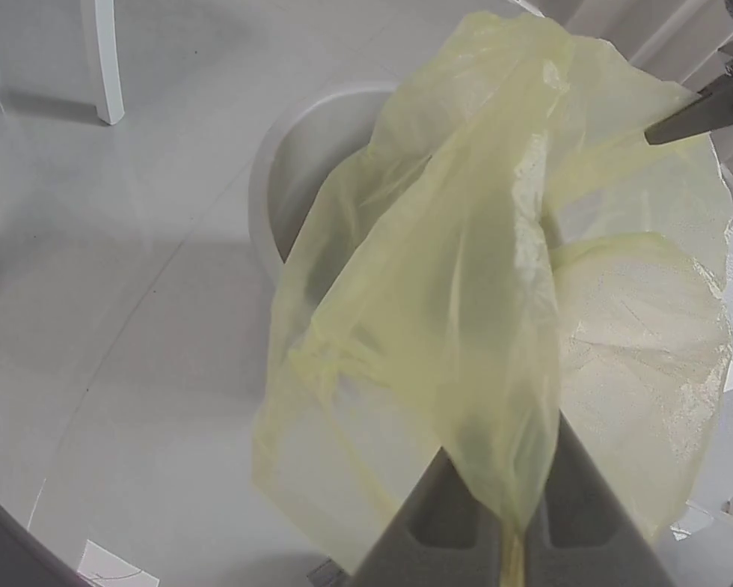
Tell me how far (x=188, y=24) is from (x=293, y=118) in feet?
1.592

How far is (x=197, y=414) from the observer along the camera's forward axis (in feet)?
1.269

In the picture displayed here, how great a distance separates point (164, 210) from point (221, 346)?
0.544 feet

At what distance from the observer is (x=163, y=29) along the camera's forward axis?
51.9 cm

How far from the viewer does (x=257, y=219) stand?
21.8 cm

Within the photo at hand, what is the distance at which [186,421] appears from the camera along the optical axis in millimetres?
381

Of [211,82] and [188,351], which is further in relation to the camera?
[211,82]

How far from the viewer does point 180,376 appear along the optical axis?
0.394 meters

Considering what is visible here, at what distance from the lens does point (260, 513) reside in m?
0.368

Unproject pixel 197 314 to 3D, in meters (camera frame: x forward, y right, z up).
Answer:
(0.419, -0.176, -0.027)

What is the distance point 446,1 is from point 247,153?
74.8cm

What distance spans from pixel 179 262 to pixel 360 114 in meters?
0.264

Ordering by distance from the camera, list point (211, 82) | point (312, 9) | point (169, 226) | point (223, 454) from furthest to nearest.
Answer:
point (312, 9) → point (211, 82) → point (169, 226) → point (223, 454)

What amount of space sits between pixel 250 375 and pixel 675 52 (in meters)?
1.426

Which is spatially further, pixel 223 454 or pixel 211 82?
pixel 211 82

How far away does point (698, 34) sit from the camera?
28.16 inches

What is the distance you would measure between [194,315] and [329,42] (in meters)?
0.516

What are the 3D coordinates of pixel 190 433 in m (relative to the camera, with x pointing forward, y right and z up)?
(0.378, -0.170, -0.135)

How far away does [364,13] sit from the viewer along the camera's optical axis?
691 millimetres

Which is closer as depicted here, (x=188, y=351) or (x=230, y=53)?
(x=188, y=351)

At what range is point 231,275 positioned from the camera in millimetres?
443

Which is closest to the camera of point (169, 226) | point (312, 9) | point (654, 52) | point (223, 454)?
point (223, 454)

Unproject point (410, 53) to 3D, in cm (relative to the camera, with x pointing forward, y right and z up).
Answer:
(68.6, 6.4, 47.5)
